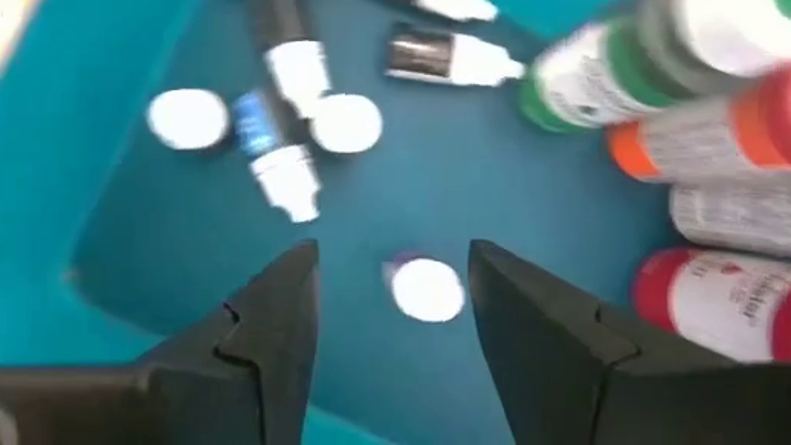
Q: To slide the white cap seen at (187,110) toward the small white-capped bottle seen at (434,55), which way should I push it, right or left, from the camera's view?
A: right
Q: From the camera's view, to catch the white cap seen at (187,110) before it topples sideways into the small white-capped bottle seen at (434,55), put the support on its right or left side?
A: right
